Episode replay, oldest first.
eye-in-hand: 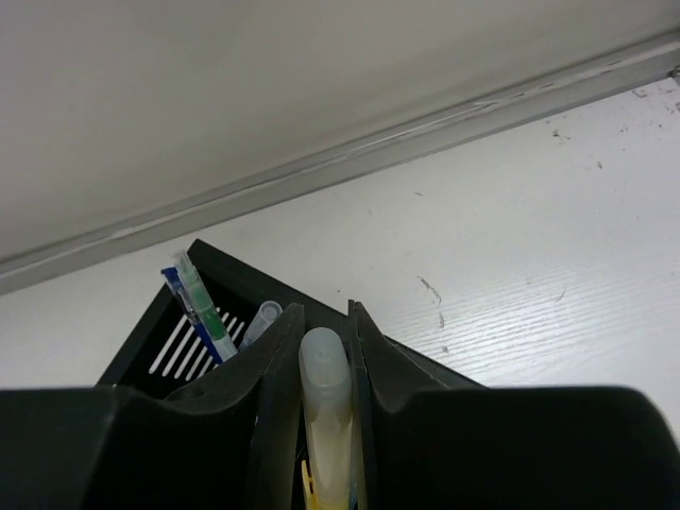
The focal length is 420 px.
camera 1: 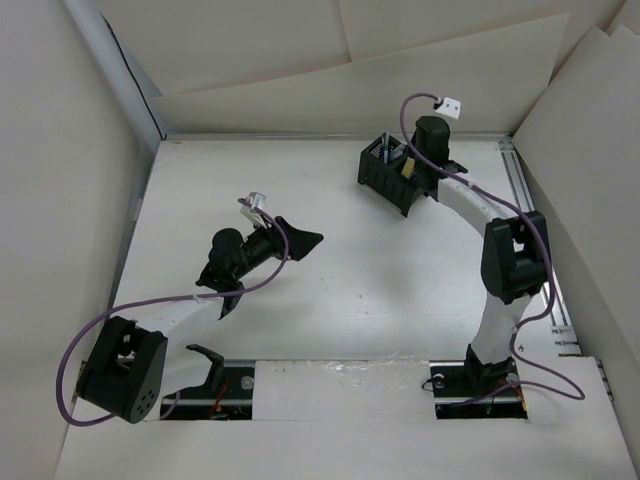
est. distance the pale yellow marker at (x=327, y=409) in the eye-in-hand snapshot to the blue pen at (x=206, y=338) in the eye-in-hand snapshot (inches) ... 5
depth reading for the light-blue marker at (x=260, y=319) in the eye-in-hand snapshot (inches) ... 8
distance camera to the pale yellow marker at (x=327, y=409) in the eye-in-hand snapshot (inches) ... 5
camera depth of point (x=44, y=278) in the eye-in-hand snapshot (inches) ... 17
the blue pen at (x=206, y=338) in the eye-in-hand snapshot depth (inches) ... 9
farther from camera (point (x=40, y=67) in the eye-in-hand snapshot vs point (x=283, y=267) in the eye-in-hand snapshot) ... point (x=283, y=267) in the eye-in-hand snapshot
